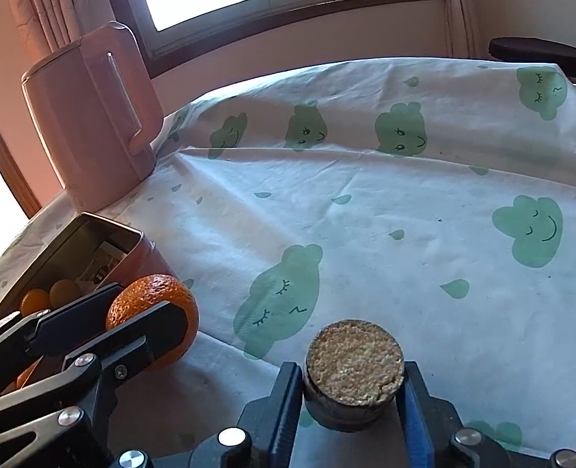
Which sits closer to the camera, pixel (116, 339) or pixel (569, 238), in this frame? pixel (116, 339)
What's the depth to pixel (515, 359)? about 10.7 cm
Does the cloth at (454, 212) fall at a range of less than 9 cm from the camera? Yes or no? no
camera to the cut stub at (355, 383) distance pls about 9.5 cm
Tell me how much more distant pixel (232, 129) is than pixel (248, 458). about 29.1 cm
